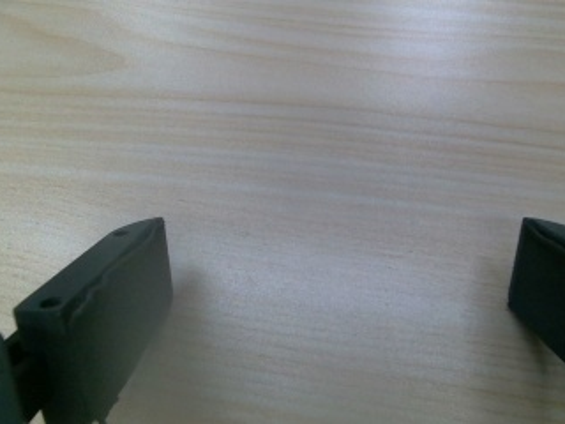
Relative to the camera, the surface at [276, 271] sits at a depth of 10.5 centimeters.
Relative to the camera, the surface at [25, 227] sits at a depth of 11.5 centimeters.
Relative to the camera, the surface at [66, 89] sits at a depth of 14.0 centimeters.
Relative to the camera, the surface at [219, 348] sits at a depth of 9.7 centimeters.
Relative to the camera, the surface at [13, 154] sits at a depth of 12.8 centimeters.
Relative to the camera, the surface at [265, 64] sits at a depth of 14.2 centimeters.
